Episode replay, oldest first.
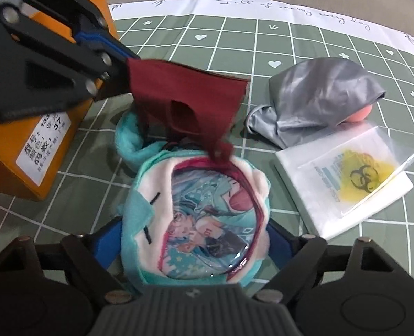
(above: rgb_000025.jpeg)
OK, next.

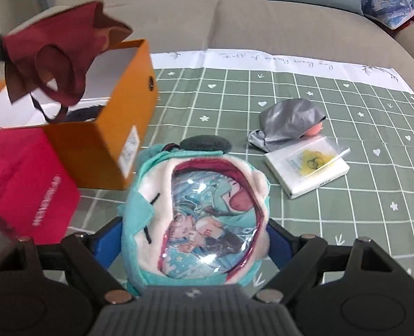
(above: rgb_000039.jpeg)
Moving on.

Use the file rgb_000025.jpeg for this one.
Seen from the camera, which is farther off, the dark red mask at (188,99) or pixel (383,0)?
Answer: Pixel (383,0)
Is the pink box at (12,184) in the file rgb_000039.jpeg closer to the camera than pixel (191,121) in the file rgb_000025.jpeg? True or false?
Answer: False
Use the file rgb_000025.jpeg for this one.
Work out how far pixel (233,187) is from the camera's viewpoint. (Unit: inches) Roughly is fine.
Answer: ~6 inches
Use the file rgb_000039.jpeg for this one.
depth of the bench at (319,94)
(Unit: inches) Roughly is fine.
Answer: ~17 inches
